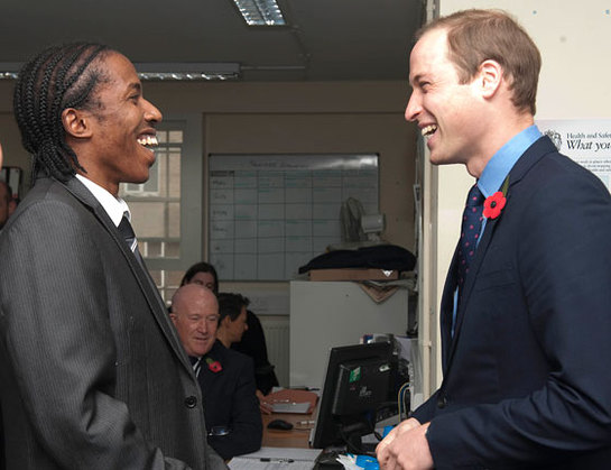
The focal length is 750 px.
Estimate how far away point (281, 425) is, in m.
3.658
